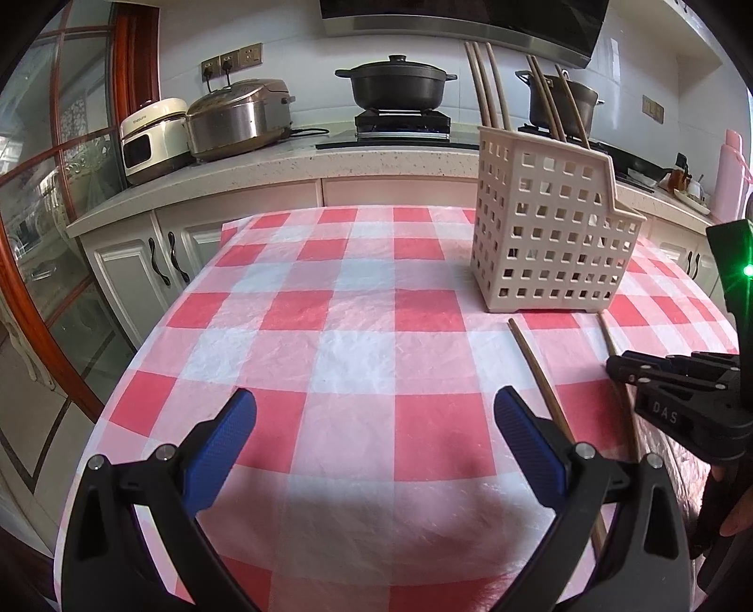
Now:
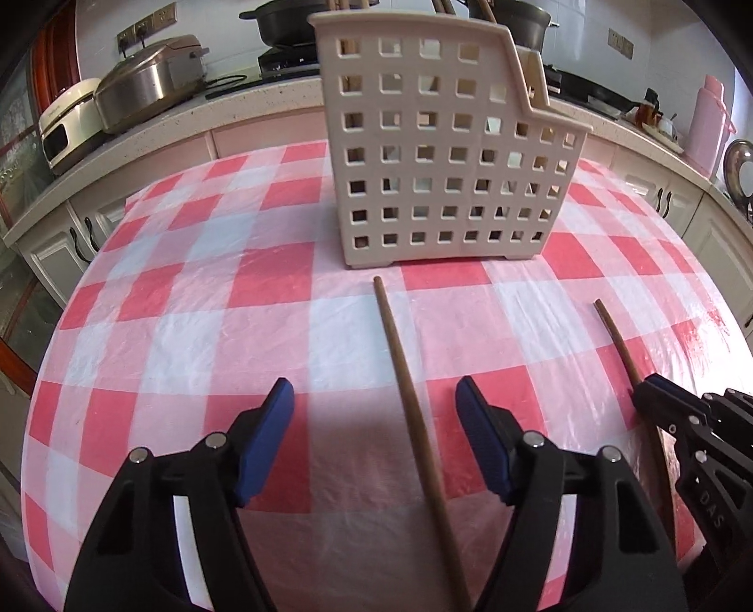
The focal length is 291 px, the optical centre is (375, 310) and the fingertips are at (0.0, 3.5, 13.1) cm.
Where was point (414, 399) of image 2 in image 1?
[553, 397]
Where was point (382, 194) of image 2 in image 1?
[525, 259]
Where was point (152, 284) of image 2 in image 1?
[300, 303]
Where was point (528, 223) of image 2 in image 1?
[603, 285]
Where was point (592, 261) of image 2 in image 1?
[640, 314]
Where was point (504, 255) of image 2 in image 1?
[585, 309]
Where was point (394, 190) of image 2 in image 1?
[533, 258]
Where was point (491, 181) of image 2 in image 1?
[586, 256]
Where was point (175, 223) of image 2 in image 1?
[304, 256]
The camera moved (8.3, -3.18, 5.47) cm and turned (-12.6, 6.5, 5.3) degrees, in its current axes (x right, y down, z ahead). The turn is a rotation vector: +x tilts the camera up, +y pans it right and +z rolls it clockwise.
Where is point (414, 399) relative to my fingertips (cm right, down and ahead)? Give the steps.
Match in image 1: (553, 397)
Lens distortion: too large to triangulate
Depth ≈ 12.9 cm
Right of the camera ≈ 1.8 cm
Down from the camera ≈ 4.1 cm
From the fingertips = (right, down, depth) − fingertips = (1.8, 4.1, 12.9) − (0.0, 3.5, 13.1) = (1.8, 0.6, -0.2) cm
If I closed now, would that point be between the fingertips? yes
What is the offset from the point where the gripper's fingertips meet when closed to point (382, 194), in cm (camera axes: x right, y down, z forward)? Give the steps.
Match in image 1: (525, 259)
Lens distortion: too large to triangulate
Depth ≈ 14.2 cm
Right of the camera ≈ 0.4 cm
Down from the camera ≈ -6.0 cm
From the fingertips = (right, down, depth) − fingertips = (0.4, -6.0, 14.2) − (0.0, 3.5, 13.1) = (0.4, -9.5, 1.1) cm
If I closed now, would that point be between the fingertips? no
